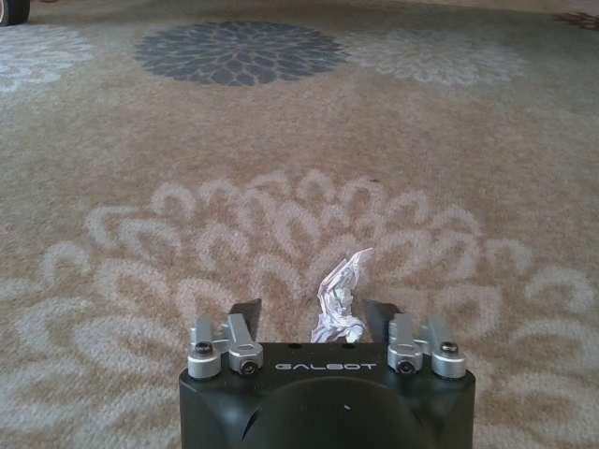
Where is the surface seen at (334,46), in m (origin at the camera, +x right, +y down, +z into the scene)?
(0.074, -0.338, 0.681)

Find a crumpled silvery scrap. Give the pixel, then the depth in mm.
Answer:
[340, 295], 229 mm

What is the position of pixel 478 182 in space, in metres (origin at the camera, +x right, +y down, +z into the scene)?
(0.179, -0.043, 0.356)

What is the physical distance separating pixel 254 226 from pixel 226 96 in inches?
10.55

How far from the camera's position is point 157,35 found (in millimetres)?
707

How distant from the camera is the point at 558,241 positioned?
29.7 centimetres

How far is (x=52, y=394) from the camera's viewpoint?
195 millimetres

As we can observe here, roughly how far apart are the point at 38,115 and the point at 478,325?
0.516 m

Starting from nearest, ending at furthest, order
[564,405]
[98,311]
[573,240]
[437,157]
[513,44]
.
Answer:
1. [564,405]
2. [98,311]
3. [573,240]
4. [437,157]
5. [513,44]

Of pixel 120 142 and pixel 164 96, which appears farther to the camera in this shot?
pixel 164 96

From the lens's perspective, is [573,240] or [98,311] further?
[573,240]

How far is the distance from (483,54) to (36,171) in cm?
72.8

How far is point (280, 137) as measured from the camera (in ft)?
1.359

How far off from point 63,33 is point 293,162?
63.2cm

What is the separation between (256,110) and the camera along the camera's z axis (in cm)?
46.3

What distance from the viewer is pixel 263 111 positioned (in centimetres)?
46.1

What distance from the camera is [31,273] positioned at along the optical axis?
0.257 m

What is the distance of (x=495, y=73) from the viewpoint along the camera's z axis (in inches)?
23.34
